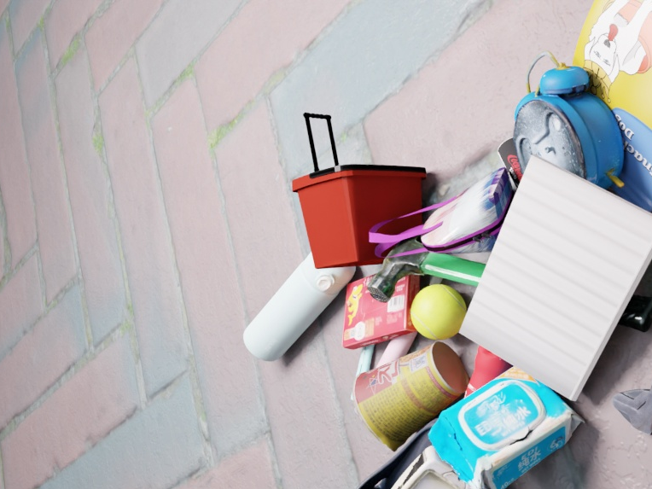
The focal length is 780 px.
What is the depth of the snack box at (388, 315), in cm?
99.0
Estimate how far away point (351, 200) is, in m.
0.899
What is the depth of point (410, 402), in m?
0.873
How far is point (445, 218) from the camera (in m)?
0.832
